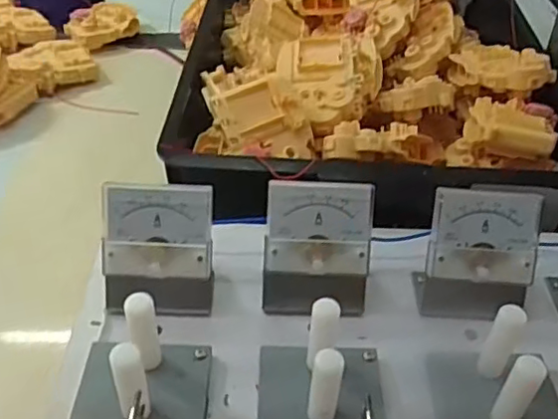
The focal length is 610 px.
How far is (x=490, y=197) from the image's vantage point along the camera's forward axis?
0.370 meters

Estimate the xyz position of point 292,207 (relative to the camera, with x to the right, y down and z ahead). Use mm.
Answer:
(8, -1, 372)

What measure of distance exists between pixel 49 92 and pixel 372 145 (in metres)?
0.398

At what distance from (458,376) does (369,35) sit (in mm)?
356

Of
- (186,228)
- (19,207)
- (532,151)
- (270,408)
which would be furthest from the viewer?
(19,207)

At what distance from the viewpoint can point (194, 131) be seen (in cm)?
52.2

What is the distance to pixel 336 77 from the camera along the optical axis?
1.740 ft

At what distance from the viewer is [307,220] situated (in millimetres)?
374

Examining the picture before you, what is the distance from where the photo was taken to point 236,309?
39.4 centimetres

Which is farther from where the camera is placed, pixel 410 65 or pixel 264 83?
pixel 410 65

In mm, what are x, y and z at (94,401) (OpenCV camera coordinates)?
(-98, 102, 323)

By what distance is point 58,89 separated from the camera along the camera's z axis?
0.706 m

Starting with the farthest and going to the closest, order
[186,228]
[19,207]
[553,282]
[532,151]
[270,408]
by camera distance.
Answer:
[19,207], [532,151], [553,282], [186,228], [270,408]

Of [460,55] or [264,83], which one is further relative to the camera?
[460,55]

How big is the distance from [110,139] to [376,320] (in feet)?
1.226

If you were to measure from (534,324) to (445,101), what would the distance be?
8.91 inches

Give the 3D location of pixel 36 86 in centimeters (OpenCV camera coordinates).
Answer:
(-26.7, -13.5, 68.0)

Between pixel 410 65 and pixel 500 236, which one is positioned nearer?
pixel 500 236

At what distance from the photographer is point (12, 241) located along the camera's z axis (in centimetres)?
52.8

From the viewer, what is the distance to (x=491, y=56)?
569 millimetres

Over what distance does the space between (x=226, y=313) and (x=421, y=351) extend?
124 mm

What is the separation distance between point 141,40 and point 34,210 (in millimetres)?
349

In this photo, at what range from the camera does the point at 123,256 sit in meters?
0.367
